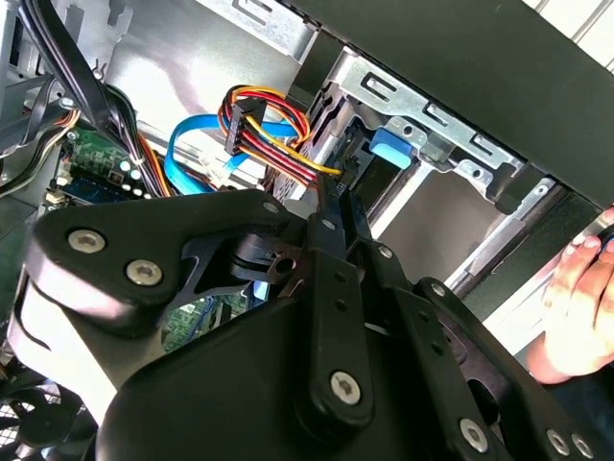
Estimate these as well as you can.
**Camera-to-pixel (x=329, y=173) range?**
16.0 cm

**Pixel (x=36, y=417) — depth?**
31.4 cm

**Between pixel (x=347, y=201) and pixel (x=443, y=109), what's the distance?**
4.8 cm

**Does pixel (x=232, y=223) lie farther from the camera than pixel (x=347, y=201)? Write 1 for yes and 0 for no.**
0

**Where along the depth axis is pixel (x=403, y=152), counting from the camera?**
14.5 cm

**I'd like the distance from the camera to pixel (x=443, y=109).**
13.1 cm

